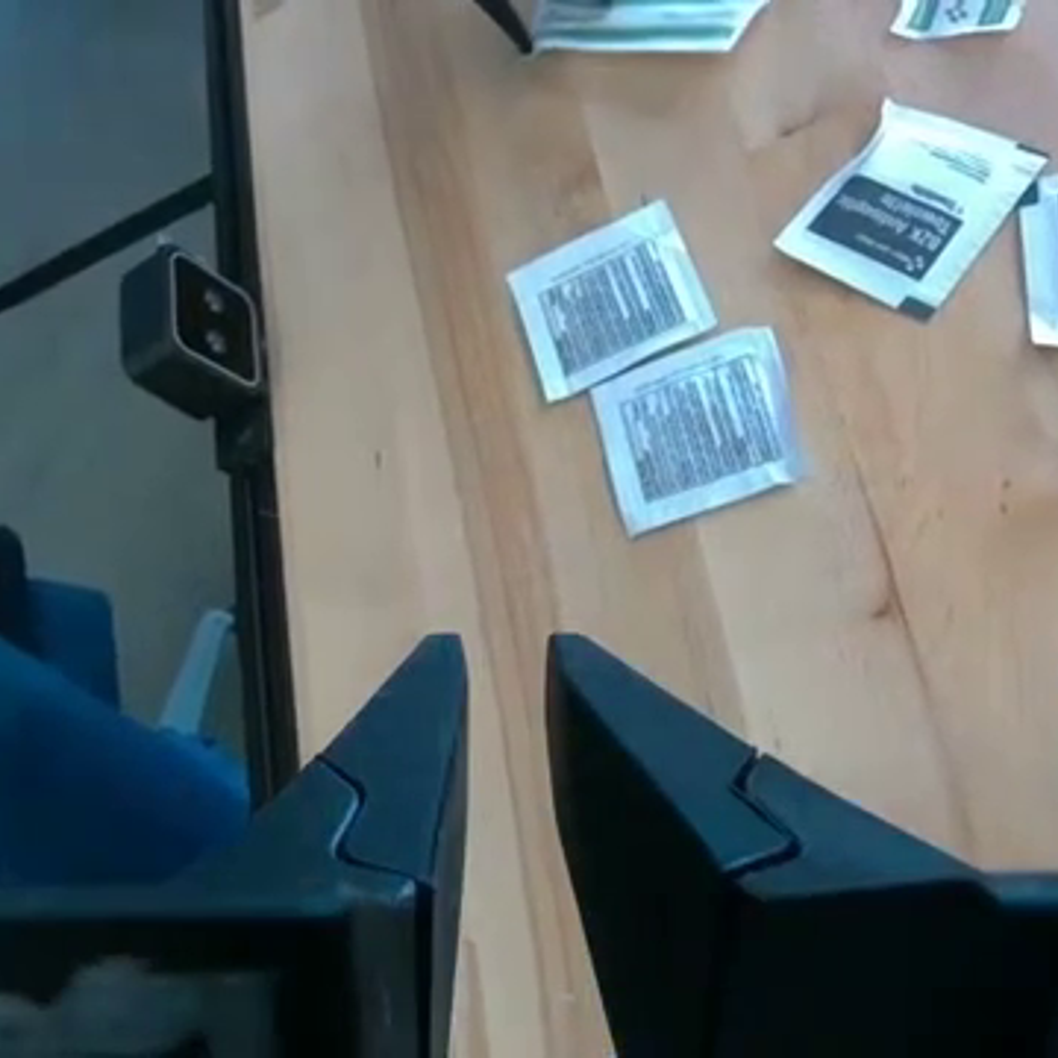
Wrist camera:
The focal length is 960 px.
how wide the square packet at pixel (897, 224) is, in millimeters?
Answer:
45 millimeters
